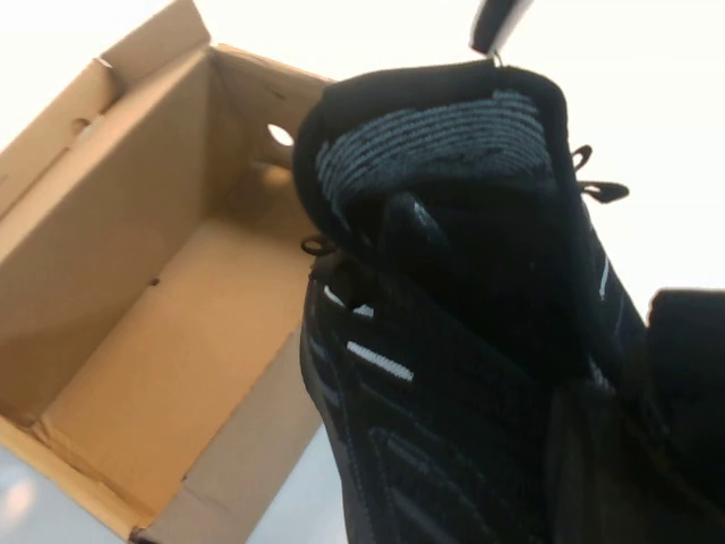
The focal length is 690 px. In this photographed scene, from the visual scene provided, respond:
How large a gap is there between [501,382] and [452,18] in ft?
2.069

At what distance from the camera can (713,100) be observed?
1.902ft

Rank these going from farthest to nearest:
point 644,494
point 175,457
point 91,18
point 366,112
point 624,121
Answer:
1. point 91,18
2. point 624,121
3. point 175,457
4. point 366,112
5. point 644,494

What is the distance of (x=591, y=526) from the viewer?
2.64 inches

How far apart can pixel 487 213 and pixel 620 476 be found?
0.088 metres

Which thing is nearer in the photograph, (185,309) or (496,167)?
(496,167)

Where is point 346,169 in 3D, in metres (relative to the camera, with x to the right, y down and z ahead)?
(-0.003, -0.025, 0.147)

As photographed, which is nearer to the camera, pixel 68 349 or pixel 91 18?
pixel 68 349

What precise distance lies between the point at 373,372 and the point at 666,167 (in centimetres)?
48.5

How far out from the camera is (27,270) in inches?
18.72

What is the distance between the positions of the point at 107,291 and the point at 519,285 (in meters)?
0.457

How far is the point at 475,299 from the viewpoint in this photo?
0.509 ft

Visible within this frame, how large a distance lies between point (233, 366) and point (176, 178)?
165mm

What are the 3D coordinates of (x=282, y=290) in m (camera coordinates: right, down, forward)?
(-0.062, 0.003, 0.562)

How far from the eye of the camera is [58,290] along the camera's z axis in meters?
0.503

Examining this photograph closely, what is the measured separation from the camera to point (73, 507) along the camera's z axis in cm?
50.3

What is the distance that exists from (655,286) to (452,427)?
415mm

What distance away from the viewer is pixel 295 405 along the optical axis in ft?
1.478

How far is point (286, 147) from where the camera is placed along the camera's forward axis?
615mm

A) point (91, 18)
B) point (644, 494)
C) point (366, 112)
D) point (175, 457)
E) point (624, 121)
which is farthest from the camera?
point (91, 18)

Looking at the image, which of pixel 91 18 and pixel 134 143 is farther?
pixel 91 18

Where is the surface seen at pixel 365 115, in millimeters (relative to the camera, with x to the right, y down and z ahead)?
(1, -35, 141)

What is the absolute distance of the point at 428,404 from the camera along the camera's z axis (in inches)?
5.53
